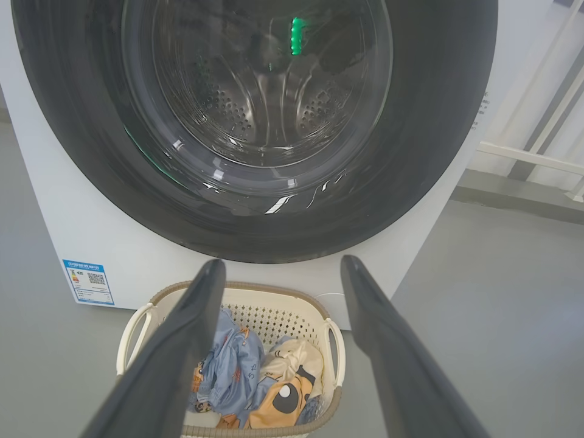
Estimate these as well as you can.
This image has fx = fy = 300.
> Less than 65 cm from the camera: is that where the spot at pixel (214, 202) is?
yes
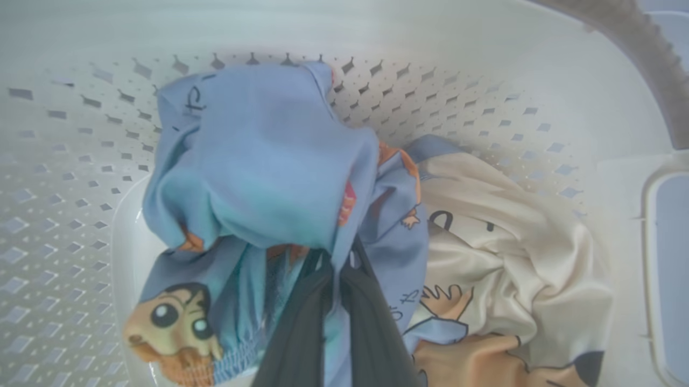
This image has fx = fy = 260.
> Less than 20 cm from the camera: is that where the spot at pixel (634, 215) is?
yes
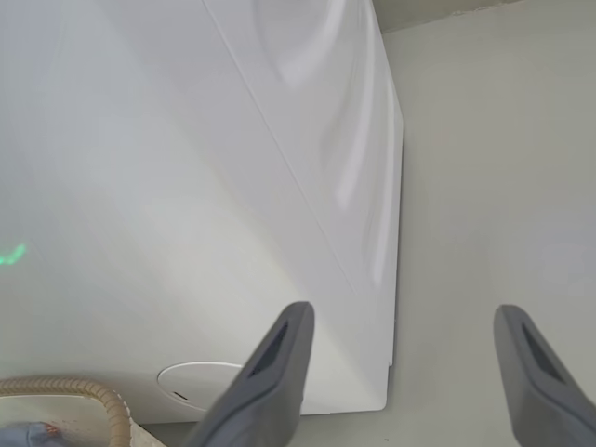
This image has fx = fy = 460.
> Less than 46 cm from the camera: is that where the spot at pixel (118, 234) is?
yes
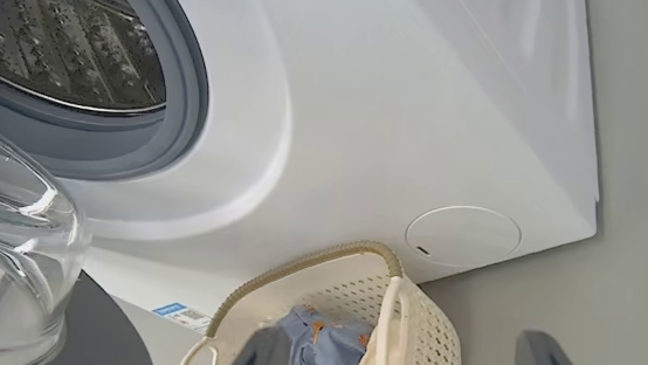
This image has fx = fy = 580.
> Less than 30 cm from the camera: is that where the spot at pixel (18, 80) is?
no
